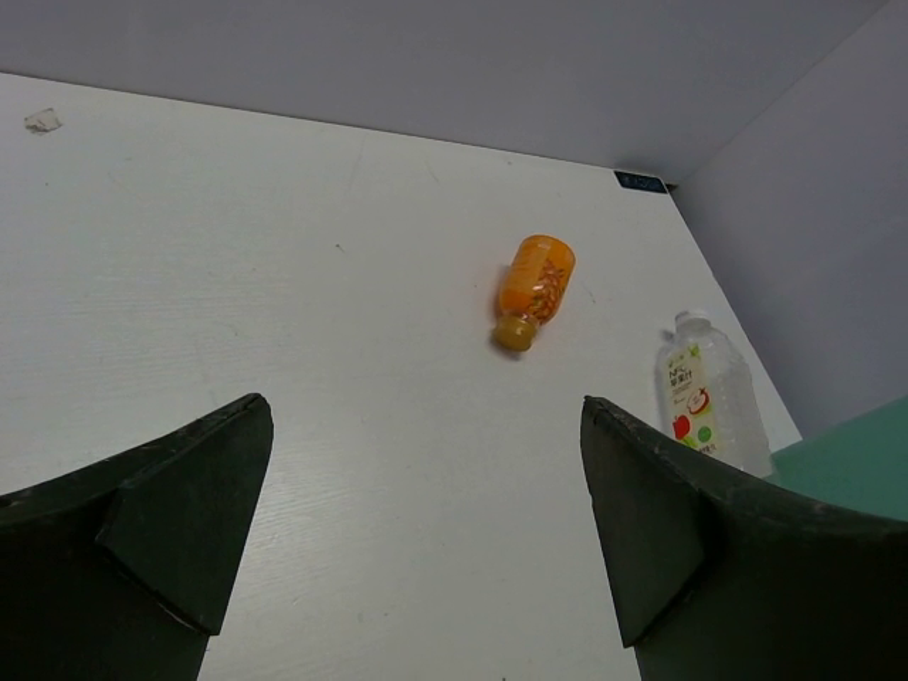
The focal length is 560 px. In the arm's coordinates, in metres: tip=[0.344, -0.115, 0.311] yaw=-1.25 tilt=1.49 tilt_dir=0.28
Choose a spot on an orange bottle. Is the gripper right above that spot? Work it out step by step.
Orange bottle: at (534, 284)
Spot straight below the gripper: (238, 591)
Error right in the picture ≈ 0.216 m
Error up in the picture ≈ 0.291 m
Picture right, in the arm's axes = (cos(yaw), sin(yaw)) = (cos(-1.25), sin(-1.25)) = (0.315, -0.949)
Picture up, in the arm's axes = (-sin(yaw), cos(yaw)) = (0.949, 0.315)
Move = error right × picture right + error up × picture up = 0.216 × (0.315, -0.949) + 0.291 × (0.949, 0.315) = (0.344, -0.113) m
Goal = tip + move = (0.344, -0.115) + (0.344, -0.113) = (0.688, -0.228) m
Length of the move = √(0.344² + (-0.113)²) = 0.362 m
Lined up (within 0.02 m)? 0.362 ≥ 0.02, so no
